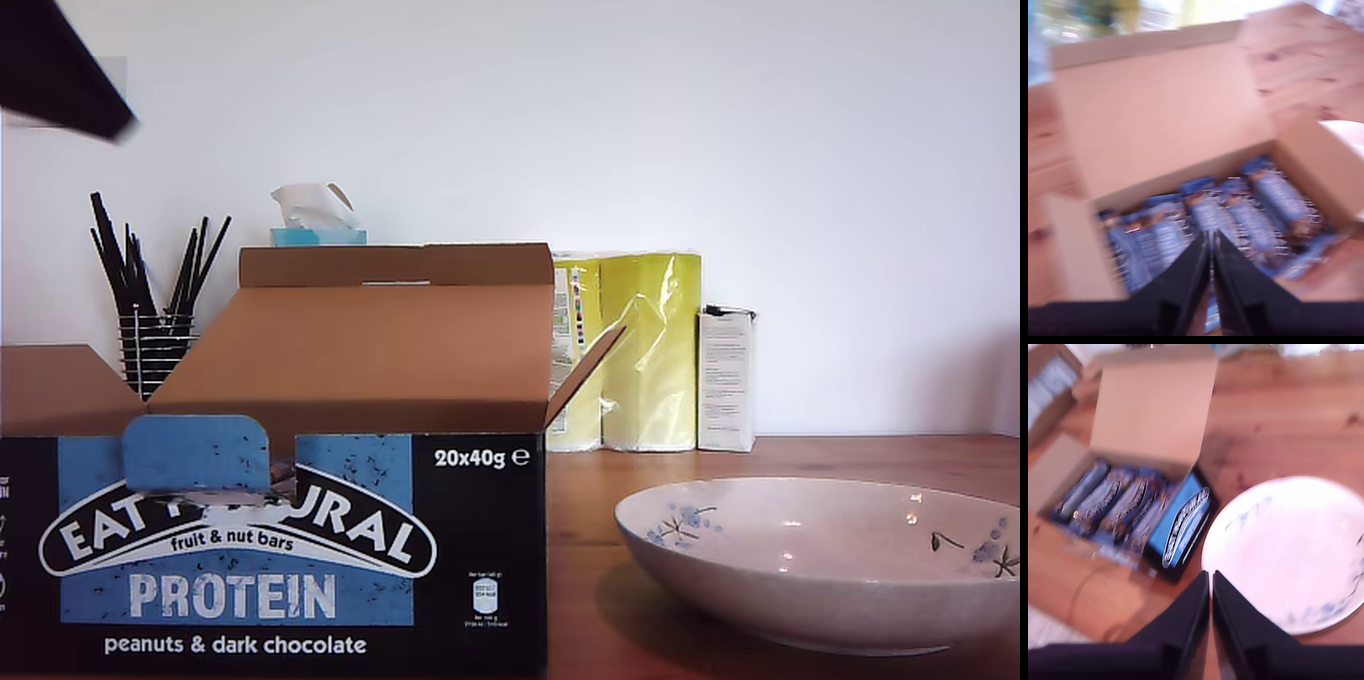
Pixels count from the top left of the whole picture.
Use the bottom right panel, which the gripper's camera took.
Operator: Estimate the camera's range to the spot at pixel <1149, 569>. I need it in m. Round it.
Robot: 0.40 metres
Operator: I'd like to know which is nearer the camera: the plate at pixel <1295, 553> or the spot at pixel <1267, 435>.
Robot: the plate at pixel <1295, 553>
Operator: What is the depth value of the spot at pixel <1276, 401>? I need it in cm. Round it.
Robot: 56 centimetres
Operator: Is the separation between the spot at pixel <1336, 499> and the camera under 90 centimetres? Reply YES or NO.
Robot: YES
